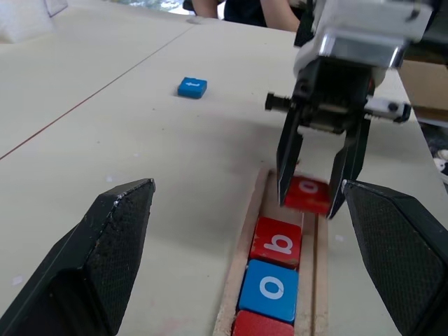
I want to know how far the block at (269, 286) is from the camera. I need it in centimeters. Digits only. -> 16.0
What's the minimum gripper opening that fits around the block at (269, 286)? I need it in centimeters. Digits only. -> 3.1
